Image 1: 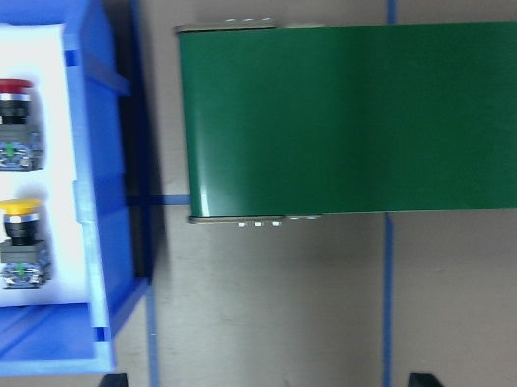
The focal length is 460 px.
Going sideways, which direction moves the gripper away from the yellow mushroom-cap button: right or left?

right

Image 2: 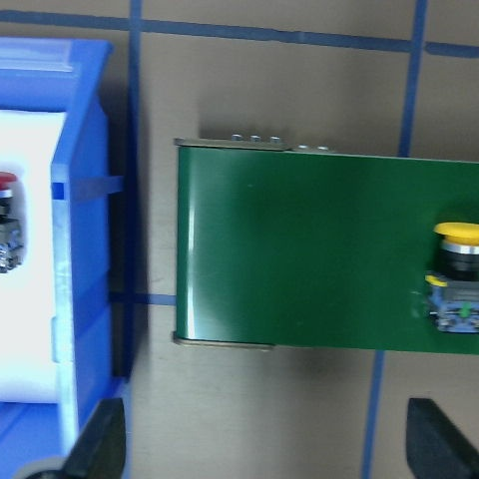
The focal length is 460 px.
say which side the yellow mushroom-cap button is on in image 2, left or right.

right

